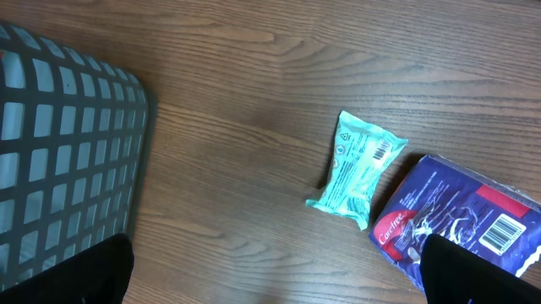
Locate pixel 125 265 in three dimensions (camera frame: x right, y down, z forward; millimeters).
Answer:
(-50, 38, 92)

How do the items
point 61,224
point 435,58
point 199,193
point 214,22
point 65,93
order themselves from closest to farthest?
1. point 65,93
2. point 61,224
3. point 435,58
4. point 214,22
5. point 199,193

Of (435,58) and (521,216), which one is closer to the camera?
(521,216)

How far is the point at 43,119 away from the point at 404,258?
0.354 meters

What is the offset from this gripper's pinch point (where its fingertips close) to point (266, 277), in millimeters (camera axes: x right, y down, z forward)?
(-6, 147, 302)

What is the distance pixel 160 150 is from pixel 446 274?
394 millimetres

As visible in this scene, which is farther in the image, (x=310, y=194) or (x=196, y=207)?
(x=196, y=207)

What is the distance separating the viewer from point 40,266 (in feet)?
0.800

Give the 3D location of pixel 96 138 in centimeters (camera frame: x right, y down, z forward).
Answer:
(-17.4, -1.5, 27.1)

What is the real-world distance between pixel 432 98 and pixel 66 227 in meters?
0.423

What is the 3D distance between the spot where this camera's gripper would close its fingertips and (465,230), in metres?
0.243

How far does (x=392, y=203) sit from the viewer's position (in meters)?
0.312

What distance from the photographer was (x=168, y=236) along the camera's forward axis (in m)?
0.419

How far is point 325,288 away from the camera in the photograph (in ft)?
1.258

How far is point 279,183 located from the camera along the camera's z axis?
378 millimetres

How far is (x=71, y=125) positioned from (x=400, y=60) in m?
0.356

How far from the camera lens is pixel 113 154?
304 millimetres

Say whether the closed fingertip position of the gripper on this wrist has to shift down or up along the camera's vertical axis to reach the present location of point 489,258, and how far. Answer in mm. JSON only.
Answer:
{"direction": "down", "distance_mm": 59}

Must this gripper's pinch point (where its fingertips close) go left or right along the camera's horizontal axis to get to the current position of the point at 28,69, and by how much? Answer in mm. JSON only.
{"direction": "left", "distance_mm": 170}

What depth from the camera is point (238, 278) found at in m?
0.406

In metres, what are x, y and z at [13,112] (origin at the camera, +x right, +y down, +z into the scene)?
(-0.175, -0.028, 0.185)

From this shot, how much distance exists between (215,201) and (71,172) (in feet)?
0.616

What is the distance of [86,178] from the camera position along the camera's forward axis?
271 mm

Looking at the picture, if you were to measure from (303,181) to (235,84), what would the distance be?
0.529 ft

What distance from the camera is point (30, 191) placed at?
212mm

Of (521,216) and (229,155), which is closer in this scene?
(521,216)

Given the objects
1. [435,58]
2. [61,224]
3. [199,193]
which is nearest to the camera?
[61,224]
